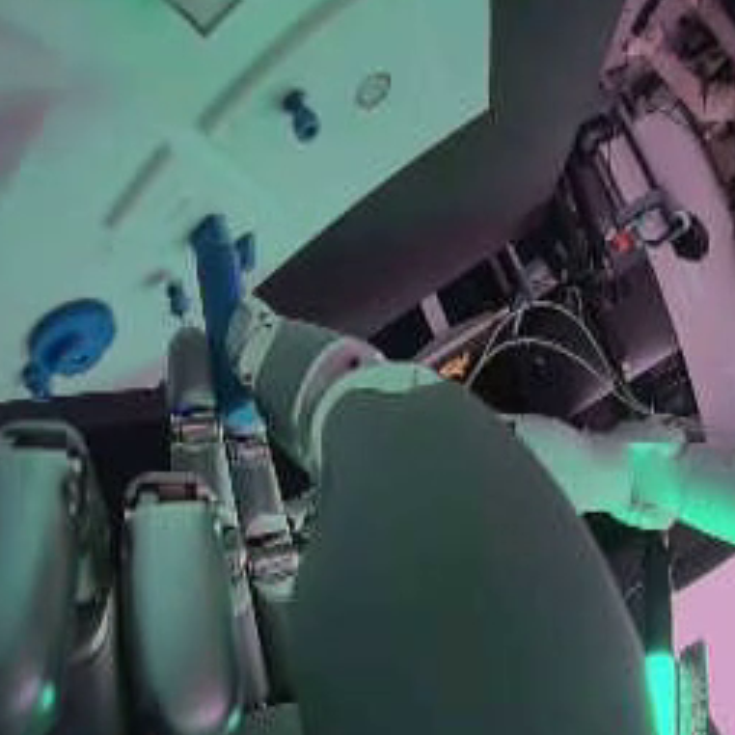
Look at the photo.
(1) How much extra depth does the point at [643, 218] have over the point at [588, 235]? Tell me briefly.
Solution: 68.1 centimetres farther.
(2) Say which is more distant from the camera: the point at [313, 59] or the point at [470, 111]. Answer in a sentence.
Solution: The point at [470, 111] is further away.
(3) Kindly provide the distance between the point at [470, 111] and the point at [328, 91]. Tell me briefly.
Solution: About 14.5 centimetres, straight-line.
